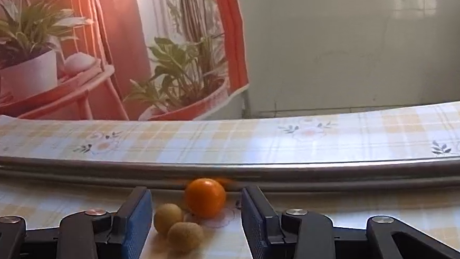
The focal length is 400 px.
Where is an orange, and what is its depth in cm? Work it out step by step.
Position in the image: (203, 194)
Edge pixels: (184, 198), (225, 198)
Size in the image = 225 - 184 = 41 px
Physical size ≈ 3.7 cm
Depth = focal length · physical size / size in the image = 400 · 3.7 / 41 = 36.1 cm
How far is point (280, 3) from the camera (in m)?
1.35
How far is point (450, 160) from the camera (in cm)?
29.6
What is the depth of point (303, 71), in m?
1.43
